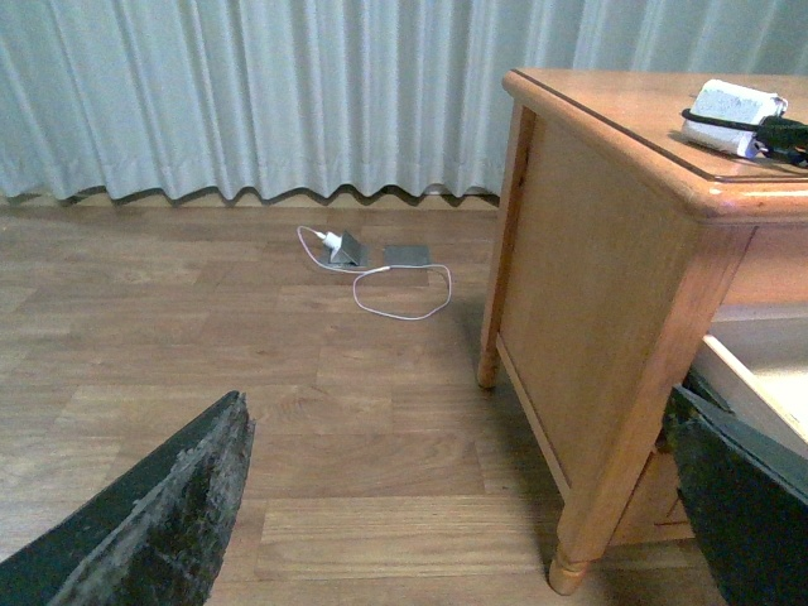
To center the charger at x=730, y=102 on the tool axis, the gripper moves 20.2 cm to the right and 2.4 cm up.
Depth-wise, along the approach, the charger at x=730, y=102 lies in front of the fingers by 26.8 cm.
